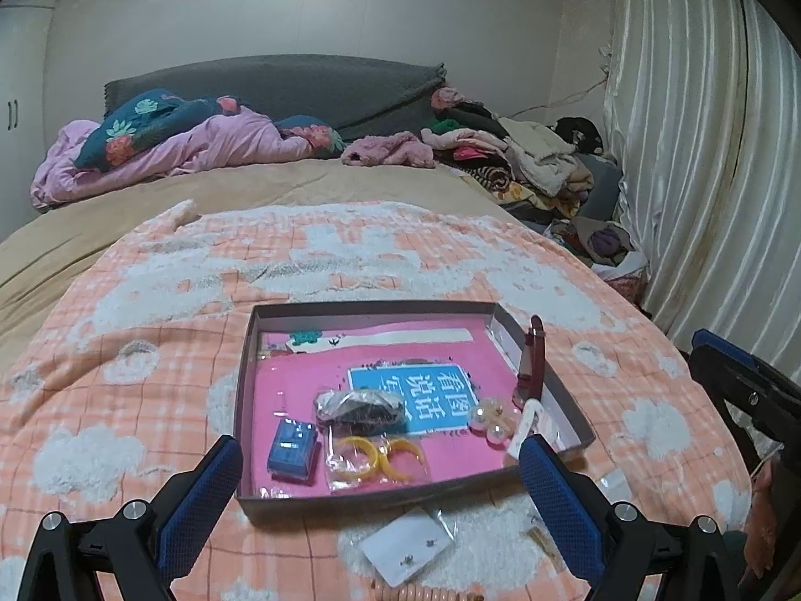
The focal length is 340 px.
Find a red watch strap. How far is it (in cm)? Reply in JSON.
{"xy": [535, 357], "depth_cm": 32.2}
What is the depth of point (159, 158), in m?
1.025
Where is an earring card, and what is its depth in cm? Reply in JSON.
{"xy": [407, 548], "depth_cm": 20.4}
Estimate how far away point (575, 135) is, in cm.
155.5
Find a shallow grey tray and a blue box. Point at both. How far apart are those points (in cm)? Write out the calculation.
Shallow grey tray: pixel (357, 308), depth ≈ 38.9 cm
Blue box: pixel (292, 449), depth ≈ 23.7 cm
Offset across the image ≈ 12.6 cm
Depth offset = 38.9 − 23.7 = 15.2 cm
Distance = √(offset across the image² + depth offset²) = √(12.6² + 15.2²) = 19.7 cm
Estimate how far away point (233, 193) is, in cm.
87.1
